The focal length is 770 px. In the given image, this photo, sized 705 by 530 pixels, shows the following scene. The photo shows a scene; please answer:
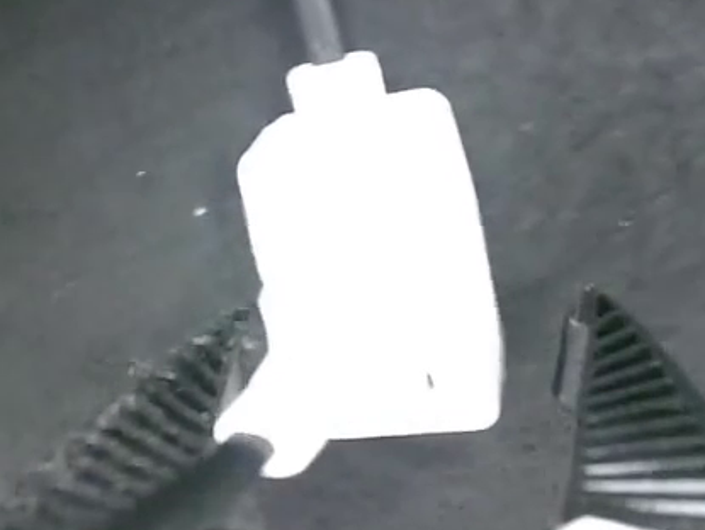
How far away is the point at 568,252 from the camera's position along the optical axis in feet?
0.43

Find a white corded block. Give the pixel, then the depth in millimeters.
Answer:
(371,269), 119 millimeters

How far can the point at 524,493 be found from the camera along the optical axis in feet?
0.52

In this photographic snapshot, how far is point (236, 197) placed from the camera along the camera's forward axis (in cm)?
12.2

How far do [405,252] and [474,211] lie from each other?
14mm

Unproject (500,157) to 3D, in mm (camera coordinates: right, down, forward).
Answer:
(23, -17, 121)

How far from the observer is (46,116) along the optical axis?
11.4cm

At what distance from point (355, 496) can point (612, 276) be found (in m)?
0.07

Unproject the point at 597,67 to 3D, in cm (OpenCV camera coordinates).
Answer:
(3.7, -3.0, 11.4)

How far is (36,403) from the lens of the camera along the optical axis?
0.462ft

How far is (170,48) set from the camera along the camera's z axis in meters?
0.11

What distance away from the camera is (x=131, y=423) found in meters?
0.10

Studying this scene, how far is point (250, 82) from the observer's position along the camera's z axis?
11.3 cm

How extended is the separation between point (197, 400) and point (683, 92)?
8.5 centimetres

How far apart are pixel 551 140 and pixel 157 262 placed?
6.7 cm

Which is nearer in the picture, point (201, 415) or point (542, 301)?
point (201, 415)

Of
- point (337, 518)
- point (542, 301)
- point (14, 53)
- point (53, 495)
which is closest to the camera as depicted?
point (53, 495)

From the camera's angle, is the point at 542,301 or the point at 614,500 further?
the point at 542,301
